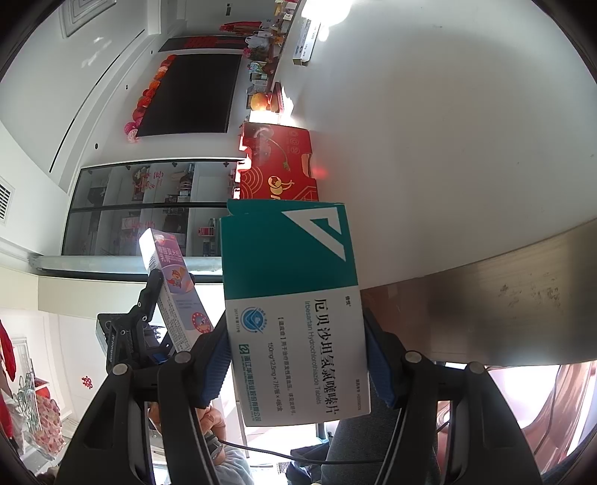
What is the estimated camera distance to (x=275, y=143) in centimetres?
26.2

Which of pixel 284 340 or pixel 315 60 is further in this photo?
pixel 315 60

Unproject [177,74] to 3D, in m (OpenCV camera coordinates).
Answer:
(-1.659, -2.422, 2.100)

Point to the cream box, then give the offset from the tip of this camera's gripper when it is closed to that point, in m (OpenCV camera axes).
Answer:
(172, 287), offset (-0.126, 0.000, 0.071)

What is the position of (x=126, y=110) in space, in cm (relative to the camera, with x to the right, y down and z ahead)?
(-214.2, -175.7, 184.0)

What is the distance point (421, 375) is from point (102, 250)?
7.201ft

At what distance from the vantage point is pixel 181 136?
200.6 centimetres

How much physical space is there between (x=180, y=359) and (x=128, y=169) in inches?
91.85

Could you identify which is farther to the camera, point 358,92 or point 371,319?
point 358,92

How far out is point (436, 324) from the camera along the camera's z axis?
0.102m

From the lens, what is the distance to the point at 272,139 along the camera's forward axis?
26.2 cm

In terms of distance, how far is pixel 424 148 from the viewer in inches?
4.20

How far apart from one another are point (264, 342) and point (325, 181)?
19.1 cm

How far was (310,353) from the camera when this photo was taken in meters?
0.094

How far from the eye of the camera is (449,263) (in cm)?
9.7

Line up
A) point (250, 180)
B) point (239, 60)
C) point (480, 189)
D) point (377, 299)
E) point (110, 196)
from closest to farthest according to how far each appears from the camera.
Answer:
point (480, 189), point (377, 299), point (250, 180), point (110, 196), point (239, 60)

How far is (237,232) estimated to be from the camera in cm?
10.2

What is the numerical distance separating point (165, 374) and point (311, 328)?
0.204ft

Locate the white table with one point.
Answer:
(448,131)

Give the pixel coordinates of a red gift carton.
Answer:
[278,164]
